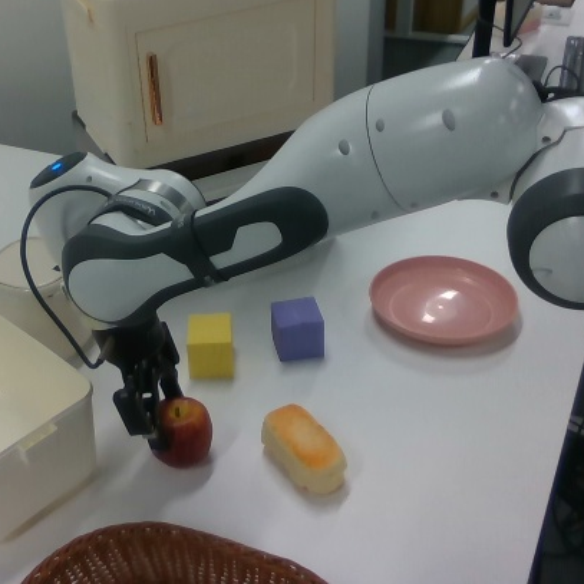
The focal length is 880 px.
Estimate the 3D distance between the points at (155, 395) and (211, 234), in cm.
31.3
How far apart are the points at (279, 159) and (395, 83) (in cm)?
10.8
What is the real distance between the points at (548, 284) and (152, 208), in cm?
34.9
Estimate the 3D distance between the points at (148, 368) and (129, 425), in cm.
6.6
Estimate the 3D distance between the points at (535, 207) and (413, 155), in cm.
9.7
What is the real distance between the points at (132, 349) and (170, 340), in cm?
10.9
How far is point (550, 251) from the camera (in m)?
0.591
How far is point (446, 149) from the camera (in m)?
0.645
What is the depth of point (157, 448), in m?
0.990
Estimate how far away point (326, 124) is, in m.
0.700
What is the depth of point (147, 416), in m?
0.950
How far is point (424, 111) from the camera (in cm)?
64.9
